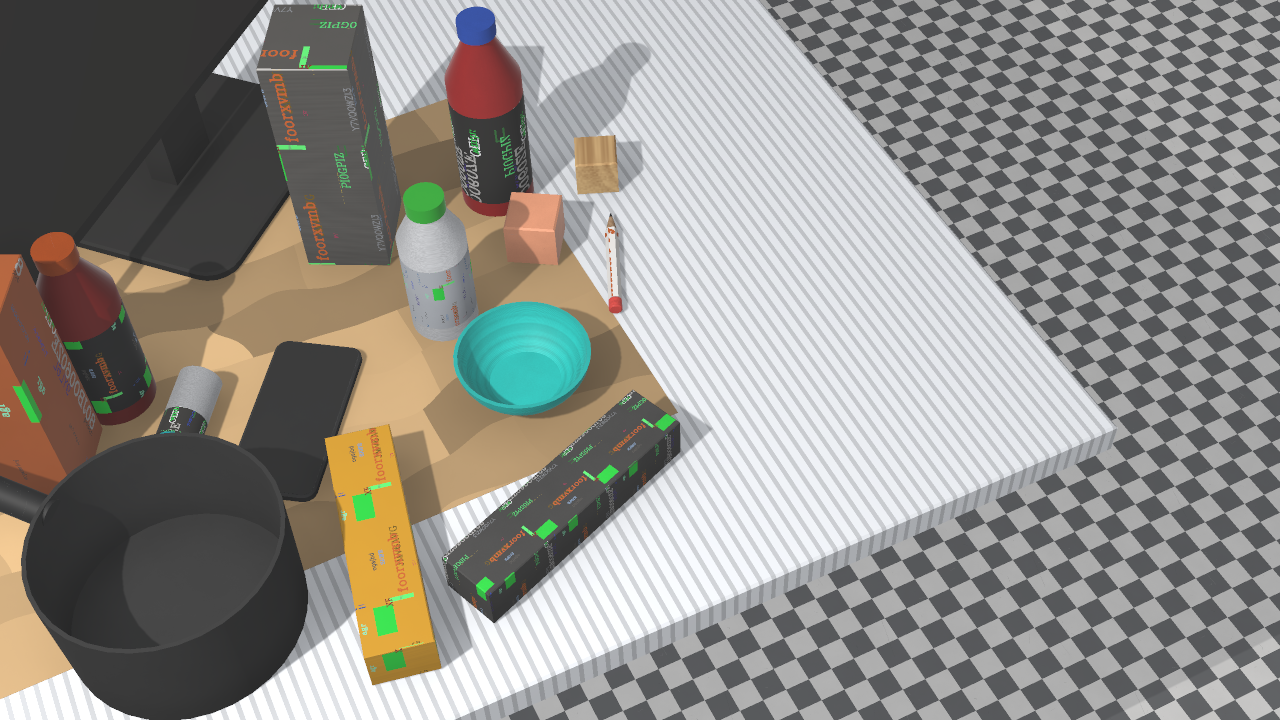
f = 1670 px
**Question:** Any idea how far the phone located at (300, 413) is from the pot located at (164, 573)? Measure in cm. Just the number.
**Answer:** 16

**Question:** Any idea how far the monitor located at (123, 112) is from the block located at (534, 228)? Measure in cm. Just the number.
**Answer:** 33

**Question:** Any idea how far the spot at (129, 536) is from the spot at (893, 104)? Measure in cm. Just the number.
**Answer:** 185

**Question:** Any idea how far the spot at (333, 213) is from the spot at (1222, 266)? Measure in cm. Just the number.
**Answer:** 166

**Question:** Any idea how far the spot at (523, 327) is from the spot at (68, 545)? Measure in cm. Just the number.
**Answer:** 37

